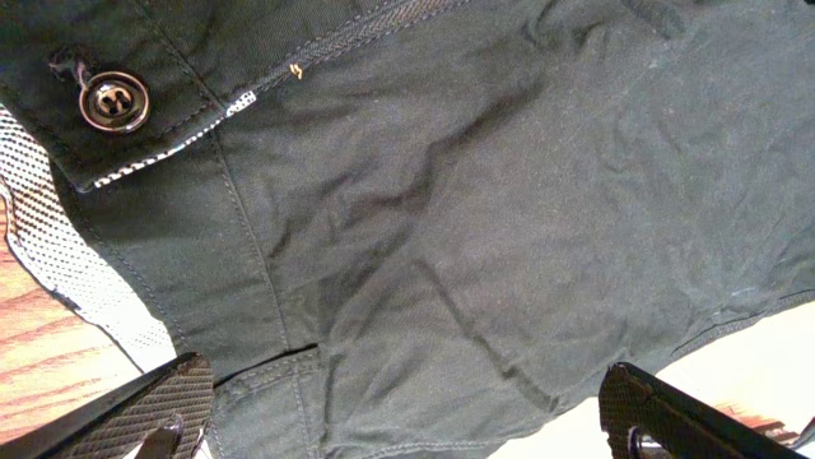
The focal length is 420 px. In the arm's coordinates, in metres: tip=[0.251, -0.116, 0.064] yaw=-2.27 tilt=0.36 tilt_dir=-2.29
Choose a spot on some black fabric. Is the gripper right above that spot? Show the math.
Black fabric: pixel (493, 211)
Going straight down, the gripper lands at: (337, 233)
Error right in the image ≈ 0.069 m
Error up in the image ≈ -0.002 m
Image right, in the arm's axes = (cos(yaw), sin(yaw)) = (cos(-2.27), sin(-2.27)) = (-0.644, -0.765)
Image up, in the arm's axes = (-sin(yaw), cos(yaw)) = (0.765, -0.644)
Move = error right × image right + error up × image up = 0.069 × (-0.644, -0.765) + (-0.002) × (0.765, -0.644) = (-0.046, -0.051) m
New position = tip + move = (0.251, -0.116) + (-0.046, -0.051) = (0.205, -0.167) m
Length of the move = √((-0.046)² + (-0.051)²) = 0.069 m
Lined up (within 0.02 m)? 0.069 ≥ 0.02, so no
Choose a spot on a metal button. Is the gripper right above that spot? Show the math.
Metal button: pixel (115, 100)
Going straight down, the gripper lands at: (337, 233)
Error right in the image ≈ -0.059 m
Error up in the image ≈ 0.053 m
Image right, in the arm's axes = (cos(yaw), sin(yaw)) = (cos(-2.27), sin(-2.27)) = (-0.644, -0.765)
Image up, in the arm's axes = (-sin(yaw), cos(yaw)) = (0.765, -0.644)
Move = error right × image right + error up × image up = -0.059 × (-0.644, -0.765) + 0.053 × (0.765, -0.644) = (0.079, 0.011) m
New position = tip + move = (0.251, -0.116) + (0.079, 0.011) = (0.330, -0.105) m
Length of the move = √(0.079² + 0.011²) = 0.080 m
Lined up (within 0.02 m)? 0.080 ≥ 0.02, so no
